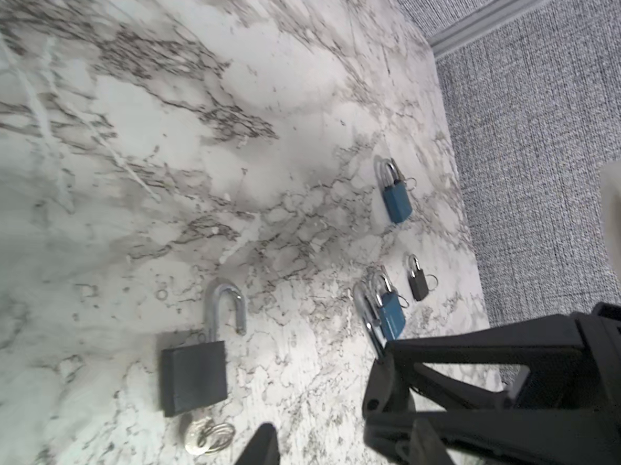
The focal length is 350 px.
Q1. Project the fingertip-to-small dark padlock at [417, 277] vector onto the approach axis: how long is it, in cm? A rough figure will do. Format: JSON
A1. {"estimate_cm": 30}

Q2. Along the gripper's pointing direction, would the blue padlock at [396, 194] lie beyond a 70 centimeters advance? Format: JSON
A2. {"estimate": false}

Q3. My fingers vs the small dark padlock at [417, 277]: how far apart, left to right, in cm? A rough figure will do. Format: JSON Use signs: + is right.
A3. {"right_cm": 10}

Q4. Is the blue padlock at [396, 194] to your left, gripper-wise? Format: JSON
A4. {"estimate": false}

